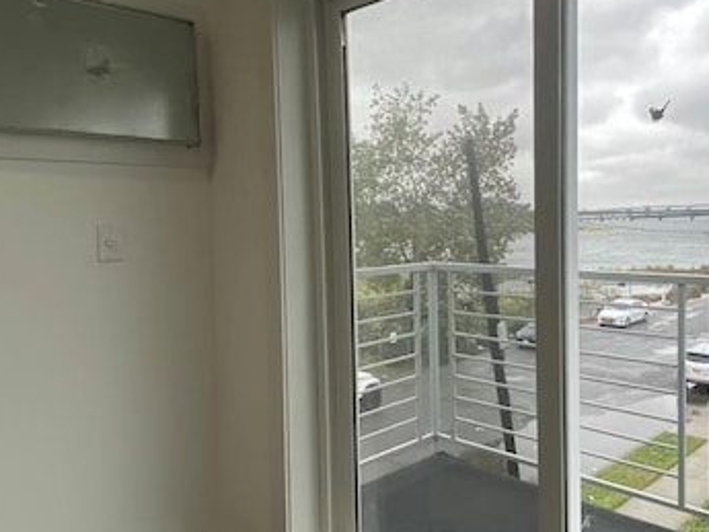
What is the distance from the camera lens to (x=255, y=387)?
7.18ft

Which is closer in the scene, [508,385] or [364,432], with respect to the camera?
[508,385]

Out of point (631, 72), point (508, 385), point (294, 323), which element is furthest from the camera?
point (294, 323)

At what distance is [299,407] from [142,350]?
0.55m

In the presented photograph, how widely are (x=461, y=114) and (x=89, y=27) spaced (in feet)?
3.69

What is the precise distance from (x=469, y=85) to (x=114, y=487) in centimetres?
166

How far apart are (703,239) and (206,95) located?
5.44 feet

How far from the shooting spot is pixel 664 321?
4.77 feet

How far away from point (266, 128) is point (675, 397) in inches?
55.8

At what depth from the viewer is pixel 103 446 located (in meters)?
2.10

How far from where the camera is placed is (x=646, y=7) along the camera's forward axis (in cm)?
132

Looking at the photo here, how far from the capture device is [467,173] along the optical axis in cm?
172

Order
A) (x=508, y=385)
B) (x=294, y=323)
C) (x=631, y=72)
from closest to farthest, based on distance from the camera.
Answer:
(x=631, y=72) < (x=508, y=385) < (x=294, y=323)

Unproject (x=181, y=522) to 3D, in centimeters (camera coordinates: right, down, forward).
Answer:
(-58, 88, 227)

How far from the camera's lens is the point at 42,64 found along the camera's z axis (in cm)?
186

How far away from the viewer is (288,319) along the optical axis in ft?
6.77

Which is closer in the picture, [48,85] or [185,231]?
[48,85]

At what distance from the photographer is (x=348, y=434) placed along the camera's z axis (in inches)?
83.8

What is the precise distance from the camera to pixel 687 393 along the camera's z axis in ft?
4.97

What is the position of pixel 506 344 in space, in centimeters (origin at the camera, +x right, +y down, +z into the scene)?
(42, 21, 170)

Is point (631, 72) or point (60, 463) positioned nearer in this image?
point (631, 72)

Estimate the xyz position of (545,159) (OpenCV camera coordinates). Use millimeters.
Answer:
(448, -249, 1440)

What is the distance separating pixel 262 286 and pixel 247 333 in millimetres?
191
